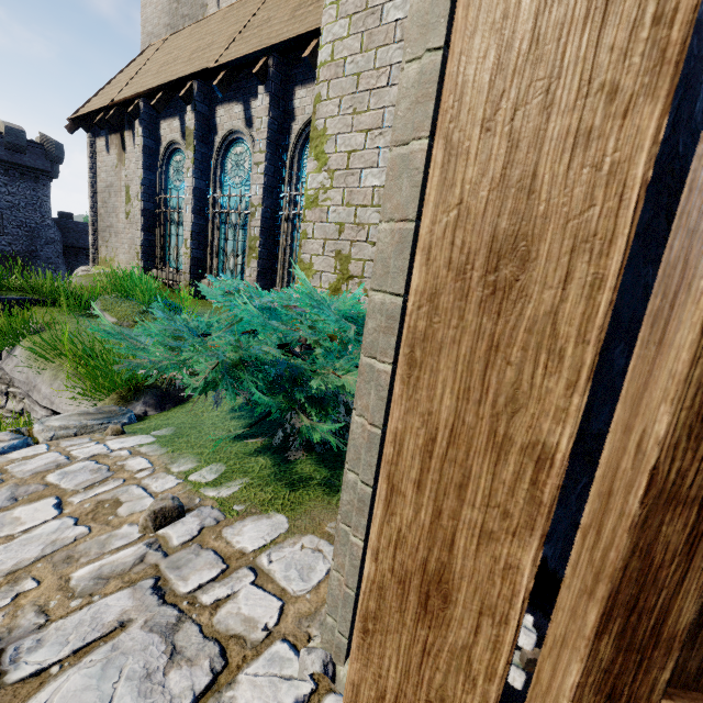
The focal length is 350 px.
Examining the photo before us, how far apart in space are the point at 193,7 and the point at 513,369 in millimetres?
20890

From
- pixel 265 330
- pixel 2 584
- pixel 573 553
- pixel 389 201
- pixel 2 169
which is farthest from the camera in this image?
pixel 2 169

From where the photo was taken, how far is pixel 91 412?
368 centimetres

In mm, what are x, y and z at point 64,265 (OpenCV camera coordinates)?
(-28525, -8563, 34906)

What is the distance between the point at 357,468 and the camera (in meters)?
1.06

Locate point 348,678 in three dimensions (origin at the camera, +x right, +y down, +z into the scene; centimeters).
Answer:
(-1, 92, 98)

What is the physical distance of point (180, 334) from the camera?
289cm

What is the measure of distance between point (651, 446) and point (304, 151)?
9146 mm

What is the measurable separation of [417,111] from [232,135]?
10566mm

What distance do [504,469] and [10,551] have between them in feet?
7.68

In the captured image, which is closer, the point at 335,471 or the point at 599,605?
the point at 599,605

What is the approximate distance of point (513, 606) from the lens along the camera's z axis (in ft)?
2.30

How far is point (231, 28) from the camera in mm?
9797

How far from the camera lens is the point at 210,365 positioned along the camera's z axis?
2285 millimetres

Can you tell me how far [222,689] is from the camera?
1.15m

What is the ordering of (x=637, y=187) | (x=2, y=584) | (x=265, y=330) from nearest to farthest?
(x=637, y=187), (x=2, y=584), (x=265, y=330)

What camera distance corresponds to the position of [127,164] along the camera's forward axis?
12789 mm

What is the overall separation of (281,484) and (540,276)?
2.15 meters

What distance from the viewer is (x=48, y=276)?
22.9 ft

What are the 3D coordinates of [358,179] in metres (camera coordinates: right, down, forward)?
(0.08, -1.88, 3.85)

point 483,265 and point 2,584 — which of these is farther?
point 2,584

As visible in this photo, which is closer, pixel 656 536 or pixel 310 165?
pixel 656 536

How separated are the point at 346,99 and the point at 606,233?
165 inches
